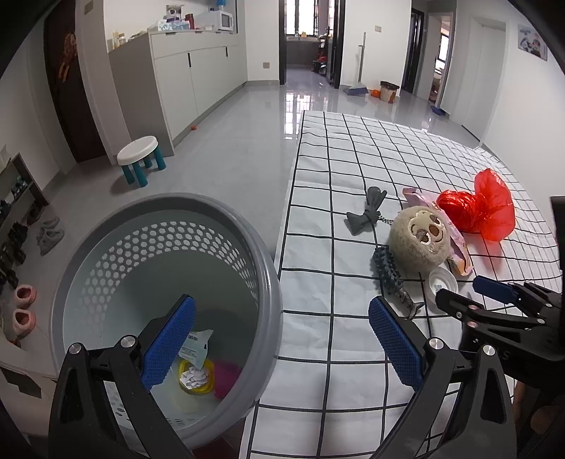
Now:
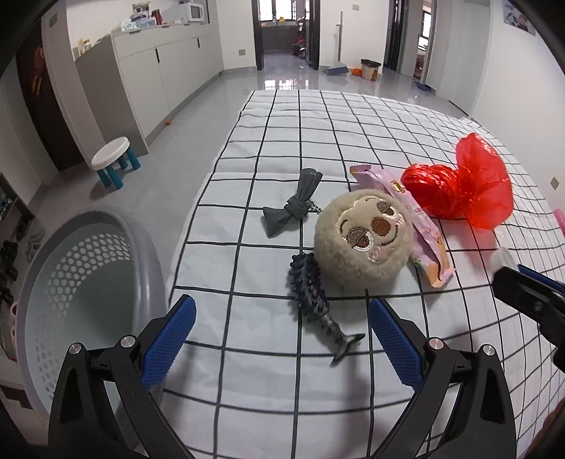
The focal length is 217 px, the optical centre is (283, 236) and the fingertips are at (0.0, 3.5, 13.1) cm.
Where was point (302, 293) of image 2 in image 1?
[387, 272]
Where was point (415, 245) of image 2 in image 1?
[449, 247]
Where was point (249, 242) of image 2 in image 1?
[339, 237]
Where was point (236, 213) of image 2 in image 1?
[323, 214]
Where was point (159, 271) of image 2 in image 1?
[269, 255]
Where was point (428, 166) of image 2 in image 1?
[456, 192]
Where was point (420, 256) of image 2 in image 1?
[452, 255]
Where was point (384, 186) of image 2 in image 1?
[427, 205]
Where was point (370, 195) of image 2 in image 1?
[424, 210]
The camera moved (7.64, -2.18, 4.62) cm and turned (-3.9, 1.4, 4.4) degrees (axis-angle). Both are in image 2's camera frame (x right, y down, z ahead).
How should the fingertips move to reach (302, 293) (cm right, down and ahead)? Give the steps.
Match in image 1: (387, 272)
Lens distortion: too large to triangulate
Estimated depth ~ 13.0 cm
Right of the camera = (x - centre x) * depth / focal length = (302 - 283) * 13.0 / 217 = 1.1 cm
Down from the camera = (y - centre y) * depth / focal length = (293 - 236) * 13.0 / 217 = 3.4 cm
Offset = (right, down, depth) - fingertips = (1.1, 3.4, 13.0) - (0.0, 3.5, 13.1) = (1.1, -0.1, -0.1) cm
Between the fingers? yes
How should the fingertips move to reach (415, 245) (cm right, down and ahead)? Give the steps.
Match in image 1: (449, 247)
Lens distortion: too large to triangulate
Estimated depth ~ 14.8 cm
Right of the camera ~ 10.4 cm
Down from the camera ~ 0.8 cm
Offset = (right, down, depth) - fingertips = (10.4, 0.8, 14.8) - (0.0, 3.5, 13.1) = (10.4, -2.7, 1.7) cm
Between the fingers? no
